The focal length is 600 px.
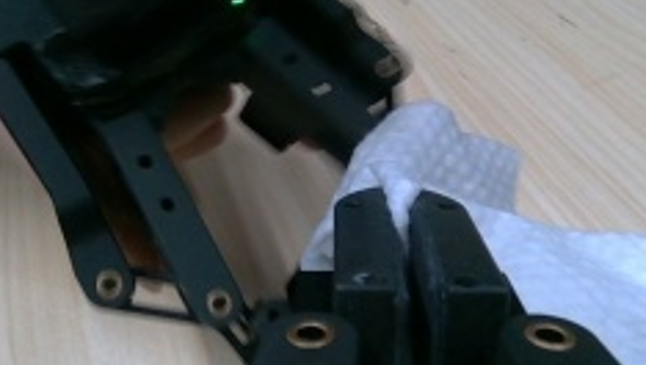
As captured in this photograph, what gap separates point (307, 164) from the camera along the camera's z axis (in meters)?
0.23

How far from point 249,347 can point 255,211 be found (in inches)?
3.52

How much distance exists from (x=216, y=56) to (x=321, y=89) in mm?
26

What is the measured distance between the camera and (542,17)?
285 millimetres

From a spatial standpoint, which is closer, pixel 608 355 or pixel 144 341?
pixel 608 355

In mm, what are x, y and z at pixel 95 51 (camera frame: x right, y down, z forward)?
(-47, -27, 125)

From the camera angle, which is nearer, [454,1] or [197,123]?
[197,123]

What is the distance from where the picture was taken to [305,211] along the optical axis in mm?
218

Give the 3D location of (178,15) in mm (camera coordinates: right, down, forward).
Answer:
(-32, -37, 132)

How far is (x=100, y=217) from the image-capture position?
4.91 inches

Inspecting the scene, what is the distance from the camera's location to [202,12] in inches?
5.27

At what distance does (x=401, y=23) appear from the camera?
29.3 centimetres

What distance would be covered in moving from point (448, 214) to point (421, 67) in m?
0.18

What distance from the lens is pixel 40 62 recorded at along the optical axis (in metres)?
0.12

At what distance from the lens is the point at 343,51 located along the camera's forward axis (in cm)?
15.1

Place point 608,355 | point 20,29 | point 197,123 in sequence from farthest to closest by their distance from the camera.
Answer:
1. point 197,123
2. point 20,29
3. point 608,355

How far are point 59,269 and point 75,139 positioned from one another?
0.318 feet
